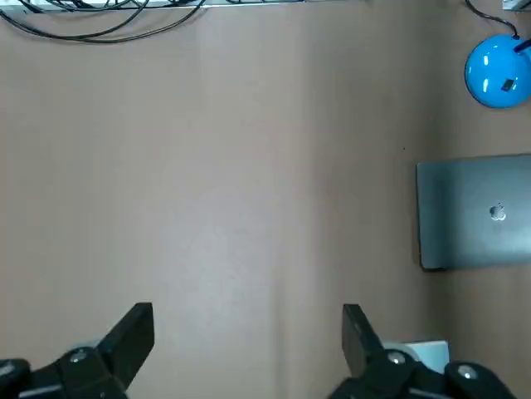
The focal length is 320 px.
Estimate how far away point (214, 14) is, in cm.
64.7
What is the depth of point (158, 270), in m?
0.653
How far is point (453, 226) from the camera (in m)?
0.633
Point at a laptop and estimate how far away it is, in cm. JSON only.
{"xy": [473, 201], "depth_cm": 63.2}
